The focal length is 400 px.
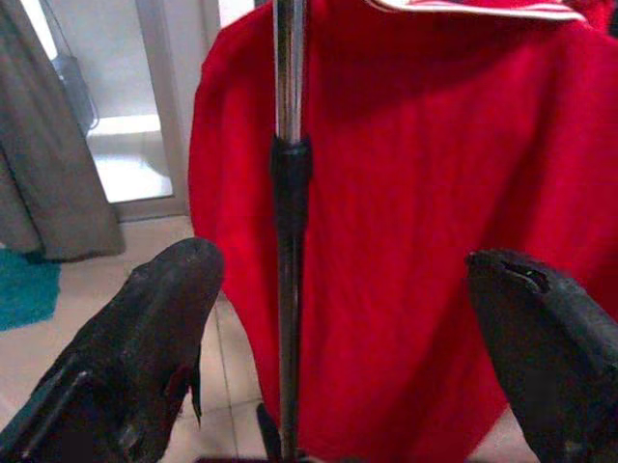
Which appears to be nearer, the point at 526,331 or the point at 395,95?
the point at 526,331

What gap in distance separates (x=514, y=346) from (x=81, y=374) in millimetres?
79

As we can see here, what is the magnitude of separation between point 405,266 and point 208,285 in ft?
0.872

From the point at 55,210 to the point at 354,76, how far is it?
1064 mm

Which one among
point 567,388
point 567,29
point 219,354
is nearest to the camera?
point 567,388

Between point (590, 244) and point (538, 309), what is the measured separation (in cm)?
23.5

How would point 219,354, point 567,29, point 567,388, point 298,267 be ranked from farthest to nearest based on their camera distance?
1. point 219,354
2. point 298,267
3. point 567,29
4. point 567,388

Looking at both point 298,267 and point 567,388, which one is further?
point 298,267

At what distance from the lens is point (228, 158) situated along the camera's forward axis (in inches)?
14.89

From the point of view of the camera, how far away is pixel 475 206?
0.274 meters

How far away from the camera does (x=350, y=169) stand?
0.301 meters

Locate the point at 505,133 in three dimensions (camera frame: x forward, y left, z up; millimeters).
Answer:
(240, -120, 62)

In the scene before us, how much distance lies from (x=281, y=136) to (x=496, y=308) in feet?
0.637

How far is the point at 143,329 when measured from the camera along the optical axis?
0.066 metres

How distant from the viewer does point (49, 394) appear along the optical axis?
0.055 m

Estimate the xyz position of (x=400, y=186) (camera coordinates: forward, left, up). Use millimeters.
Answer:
(291, -66, 35)

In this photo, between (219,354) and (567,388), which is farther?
(219,354)

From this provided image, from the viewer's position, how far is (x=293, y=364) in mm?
444

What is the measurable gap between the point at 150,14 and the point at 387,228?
98.3 centimetres

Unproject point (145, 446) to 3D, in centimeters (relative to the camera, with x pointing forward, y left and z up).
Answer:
(6.7, 2.8, -3.6)

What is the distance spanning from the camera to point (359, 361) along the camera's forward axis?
0.430 meters

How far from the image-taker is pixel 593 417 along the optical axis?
0.062 meters

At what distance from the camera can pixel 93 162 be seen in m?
1.029
